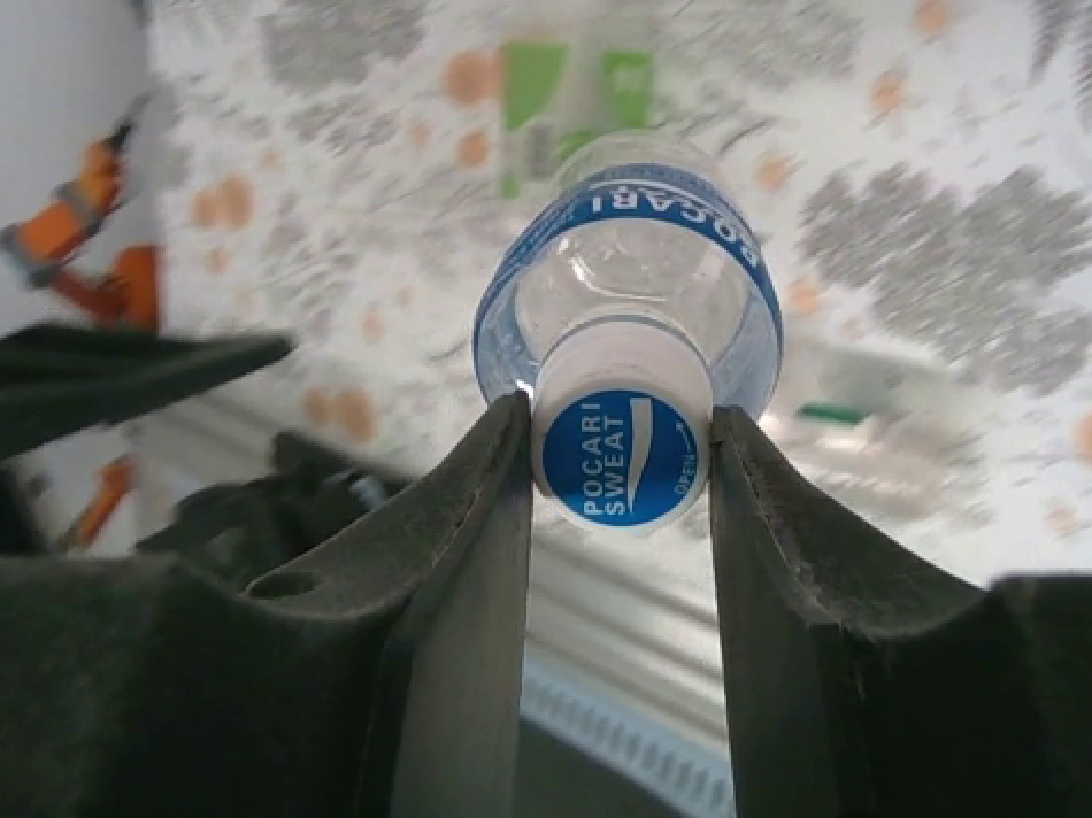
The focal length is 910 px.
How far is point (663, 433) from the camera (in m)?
0.139
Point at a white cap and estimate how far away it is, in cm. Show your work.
Location: (624, 391)
Edge pixels: (615, 531), (627, 320)
Size in the image = √((627 - 615)² + (531 - 320)²) = 211 px
Actual size ≈ 3.4 cm
Distance = focal length × actual size / size in the image = 910 × 3.4 / 211 = 14.7 cm
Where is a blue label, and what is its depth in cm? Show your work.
Location: (619, 453)
Edge pixels: (551, 423), (687, 491)
Size in the image = √((687 - 551)² + (491 - 423)²) = 152 px
Actual size ≈ 2.4 cm
Distance = focal length × actual size / size in the image = 910 × 2.4 / 152 = 14.4 cm
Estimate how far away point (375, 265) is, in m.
0.570
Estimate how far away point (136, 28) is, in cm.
72.7
